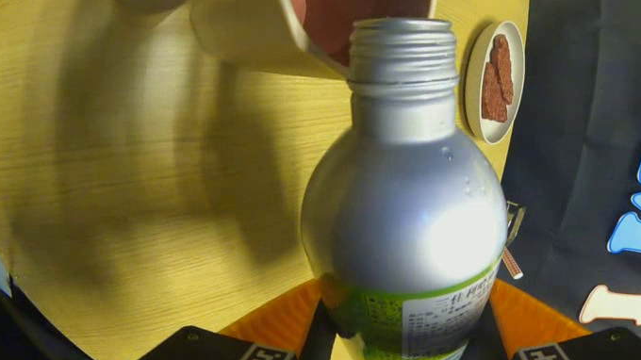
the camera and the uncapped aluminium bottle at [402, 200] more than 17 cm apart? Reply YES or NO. NO.
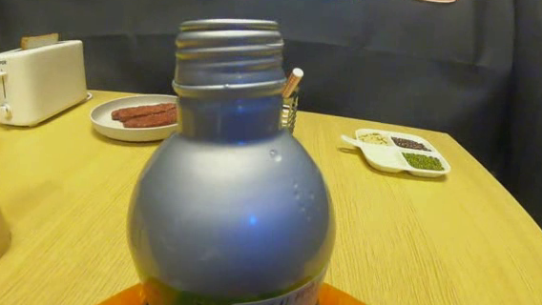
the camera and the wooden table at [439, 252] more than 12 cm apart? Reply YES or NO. YES.
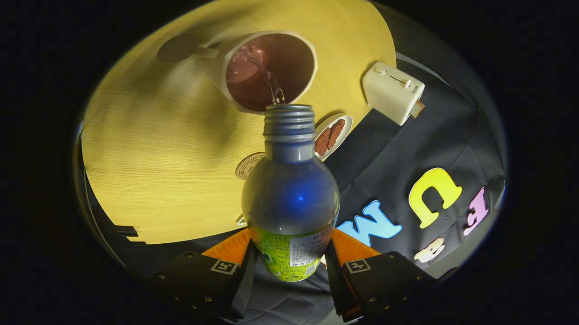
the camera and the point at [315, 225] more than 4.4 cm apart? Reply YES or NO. YES.
